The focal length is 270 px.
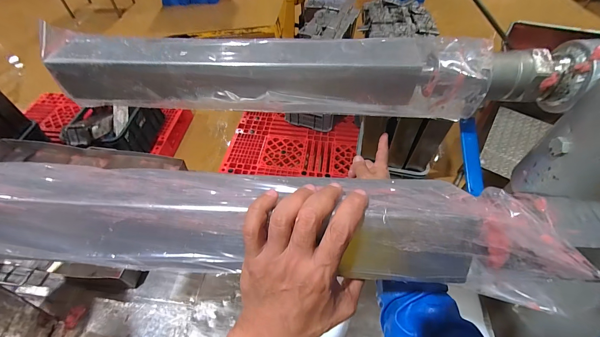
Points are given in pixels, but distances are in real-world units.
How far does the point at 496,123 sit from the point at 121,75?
1.54 meters

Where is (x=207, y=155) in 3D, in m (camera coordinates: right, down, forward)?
(-0.668, -0.097, 1.989)

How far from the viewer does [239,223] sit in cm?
25.5

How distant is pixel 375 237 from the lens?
0.25m

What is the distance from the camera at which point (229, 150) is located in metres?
1.76

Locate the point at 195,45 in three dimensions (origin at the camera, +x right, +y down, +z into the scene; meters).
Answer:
(-0.175, -0.206, 0.459)

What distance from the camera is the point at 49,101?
6.250ft

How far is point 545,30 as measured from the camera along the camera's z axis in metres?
1.64

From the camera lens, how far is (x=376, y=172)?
47.1 centimetres

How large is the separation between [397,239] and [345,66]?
27.3 centimetres

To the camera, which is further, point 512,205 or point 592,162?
point 592,162

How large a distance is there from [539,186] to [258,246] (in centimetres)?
43.0

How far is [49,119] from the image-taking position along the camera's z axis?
6.128 feet

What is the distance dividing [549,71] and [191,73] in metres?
0.54

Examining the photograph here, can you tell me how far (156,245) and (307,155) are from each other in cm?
149.0

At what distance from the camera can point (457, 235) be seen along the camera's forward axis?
0.24 metres

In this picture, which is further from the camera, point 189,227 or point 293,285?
point 189,227

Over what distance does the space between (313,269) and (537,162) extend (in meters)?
0.40

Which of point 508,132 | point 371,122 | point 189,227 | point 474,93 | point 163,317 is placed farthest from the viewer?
point 508,132

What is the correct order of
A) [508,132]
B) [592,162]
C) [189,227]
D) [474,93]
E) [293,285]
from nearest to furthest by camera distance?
[293,285], [189,227], [592,162], [474,93], [508,132]

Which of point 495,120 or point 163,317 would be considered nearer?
point 163,317

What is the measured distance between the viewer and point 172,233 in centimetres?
26.9

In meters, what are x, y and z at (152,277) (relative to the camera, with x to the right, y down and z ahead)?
(-0.408, 0.302, 0.757)
